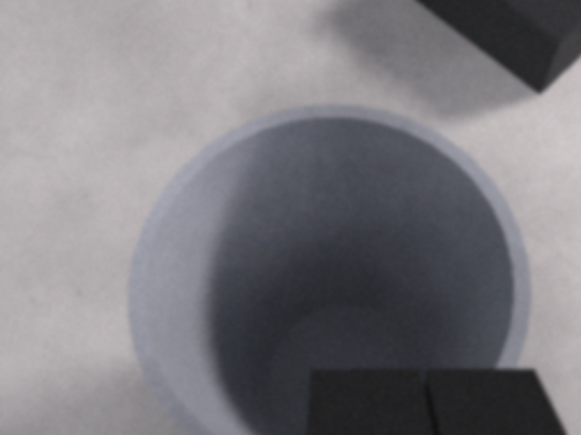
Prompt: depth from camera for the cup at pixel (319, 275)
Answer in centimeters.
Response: 21.4 centimeters

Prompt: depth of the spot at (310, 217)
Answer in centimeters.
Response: 18.6 centimeters

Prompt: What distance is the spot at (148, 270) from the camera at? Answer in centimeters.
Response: 14.3 centimeters

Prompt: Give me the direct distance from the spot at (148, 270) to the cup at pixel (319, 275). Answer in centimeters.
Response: 7.9 centimeters

